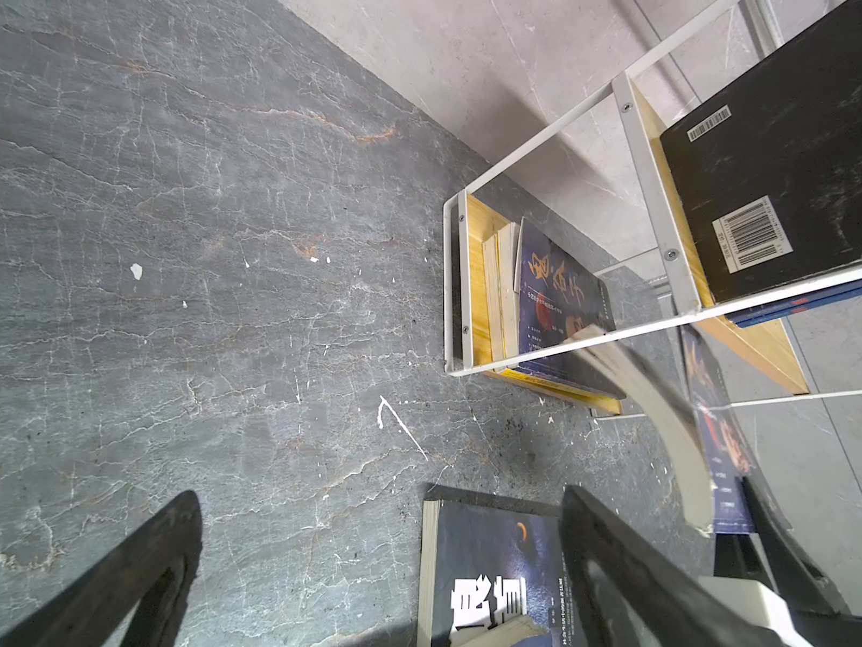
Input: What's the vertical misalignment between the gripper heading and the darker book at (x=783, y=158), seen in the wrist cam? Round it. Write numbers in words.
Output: up seven centimetres
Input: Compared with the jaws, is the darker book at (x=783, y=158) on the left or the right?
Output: right
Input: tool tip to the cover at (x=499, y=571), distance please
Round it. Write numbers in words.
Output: twenty-eight centimetres
